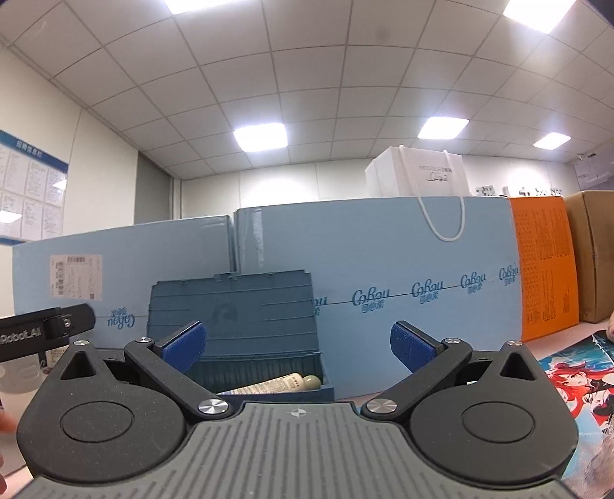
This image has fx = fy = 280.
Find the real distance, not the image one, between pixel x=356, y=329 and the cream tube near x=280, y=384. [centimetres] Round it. Roughly 15 centimeters
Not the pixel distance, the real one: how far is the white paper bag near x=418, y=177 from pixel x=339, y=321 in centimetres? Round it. Roughly 26 centimeters
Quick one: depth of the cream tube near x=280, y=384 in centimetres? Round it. Roughly 25 centimeters
